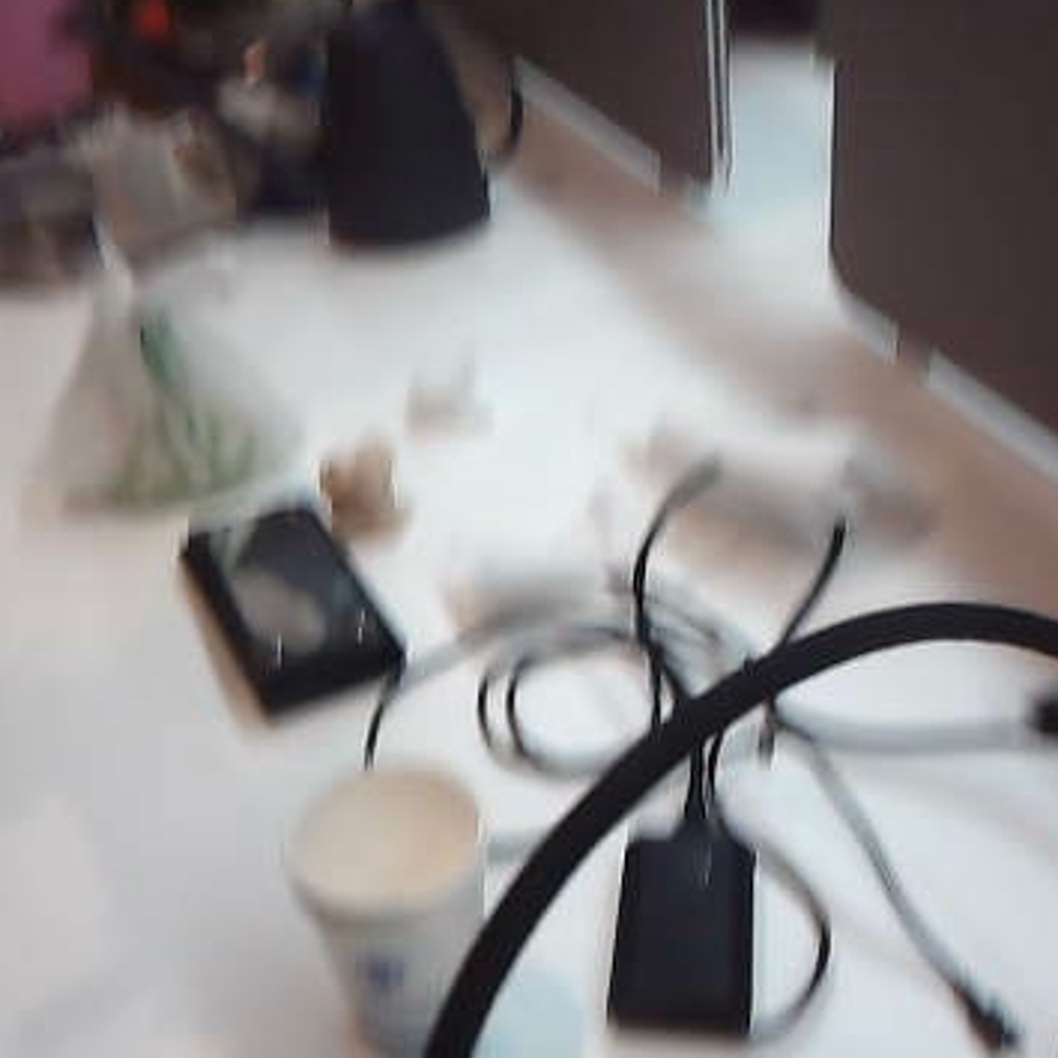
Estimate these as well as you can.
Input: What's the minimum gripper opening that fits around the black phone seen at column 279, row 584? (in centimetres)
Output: roughly 7.8 centimetres
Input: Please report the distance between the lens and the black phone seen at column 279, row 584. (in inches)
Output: roughly 29.3 inches
